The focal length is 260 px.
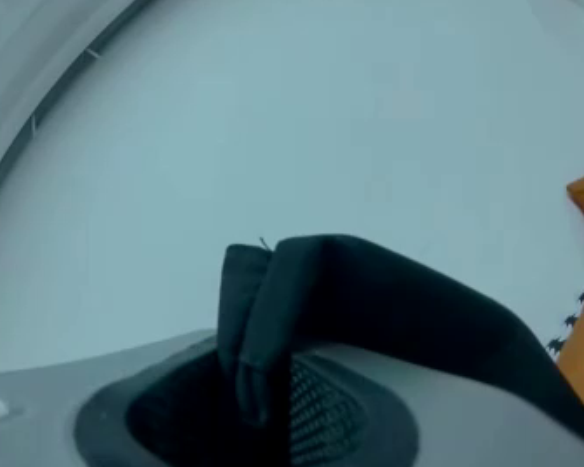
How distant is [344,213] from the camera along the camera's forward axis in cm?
62.3

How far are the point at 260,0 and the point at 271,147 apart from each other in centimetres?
73.0

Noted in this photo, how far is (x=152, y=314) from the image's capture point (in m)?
0.681

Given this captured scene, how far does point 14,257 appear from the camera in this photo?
2.957 ft

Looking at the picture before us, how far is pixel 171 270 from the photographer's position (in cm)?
69.1

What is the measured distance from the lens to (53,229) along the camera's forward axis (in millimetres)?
853

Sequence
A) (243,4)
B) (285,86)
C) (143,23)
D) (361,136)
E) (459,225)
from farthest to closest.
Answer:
(143,23) → (243,4) → (285,86) → (361,136) → (459,225)

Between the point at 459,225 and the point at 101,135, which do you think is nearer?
the point at 459,225

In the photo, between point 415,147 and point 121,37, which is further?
point 121,37

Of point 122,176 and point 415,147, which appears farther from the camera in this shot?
point 122,176

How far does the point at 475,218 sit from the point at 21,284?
5.597ft

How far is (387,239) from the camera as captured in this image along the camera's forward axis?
0.593 meters

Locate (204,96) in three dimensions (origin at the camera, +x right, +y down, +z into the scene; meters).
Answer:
(-0.290, -0.465, 0.787)

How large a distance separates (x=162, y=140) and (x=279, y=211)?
50.2 centimetres

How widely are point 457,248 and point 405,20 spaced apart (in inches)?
28.79

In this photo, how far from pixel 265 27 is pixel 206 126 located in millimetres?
462

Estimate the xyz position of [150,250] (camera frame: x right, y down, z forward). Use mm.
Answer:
(-419, 57, 720)

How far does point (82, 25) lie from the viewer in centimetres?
83.4

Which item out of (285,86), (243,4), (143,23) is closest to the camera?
(285,86)

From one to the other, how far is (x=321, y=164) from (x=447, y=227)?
33.3cm

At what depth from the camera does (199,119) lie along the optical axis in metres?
0.773

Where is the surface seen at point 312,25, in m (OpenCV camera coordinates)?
(0.094, -0.713, 0.752)

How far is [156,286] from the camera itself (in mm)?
693
